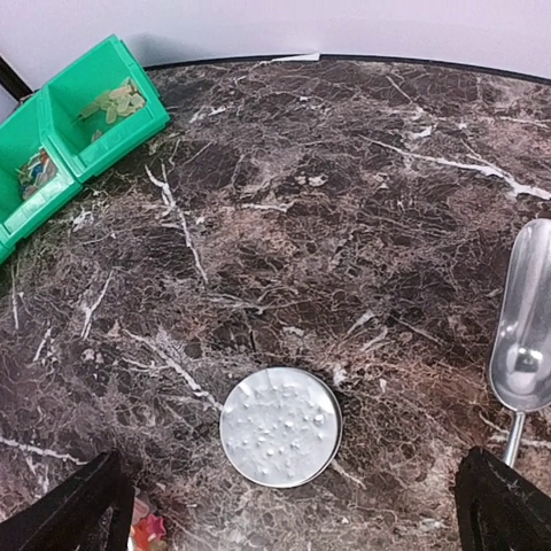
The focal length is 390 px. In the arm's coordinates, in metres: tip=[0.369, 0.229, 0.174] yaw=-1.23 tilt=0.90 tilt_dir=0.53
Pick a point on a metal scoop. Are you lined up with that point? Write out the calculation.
Metal scoop: pixel (546, 287)
Where the gripper would land if lowered straight down: (350, 456)
Offset right in the image ≈ 0.126 m
Offset up in the image ≈ 0.084 m
Image right, in the arm's axes = (cos(yaw), sin(yaw)) = (cos(-1.23), sin(-1.23)) = (0.334, -0.942)
Image up, in the arm's axes = (-sin(yaw), cos(yaw)) = (0.942, 0.334)
Move = offset right × image right + offset up × image up = 0.126 × (0.334, -0.942) + 0.084 × (0.942, 0.334) = (0.121, -0.091) m
Goal = tip + move = (0.369, 0.229) + (0.121, -0.091) = (0.490, 0.138) m
Distance to move = √(0.121² + (-0.091)²) = 0.151 m
Lined up (within 0.02 m)? 0.151 ≥ 0.02, so no
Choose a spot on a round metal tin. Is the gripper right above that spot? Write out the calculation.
Round metal tin: pixel (281, 416)
Where the gripper would land if lowered straight down: (350, 456)
Offset right in the image ≈ -0.044 m
Offset up in the image ≈ 0.027 m
Image right, in the arm's axes = (cos(yaw), sin(yaw)) = (cos(-1.23), sin(-1.23)) = (0.334, -0.942)
Image up, in the arm's axes = (-sin(yaw), cos(yaw)) = (0.942, 0.334)
Move = offset right × image right + offset up × image up = -0.044 × (0.334, -0.942) + 0.027 × (0.942, 0.334) = (0.011, 0.050) m
Goal = tip + move = (0.369, 0.229) + (0.011, 0.050) = (0.380, 0.279) m
Distance to move = √(0.011² + 0.050²) = 0.051 m
Lined up (within 0.02 m)? 0.051 ≥ 0.02, so no
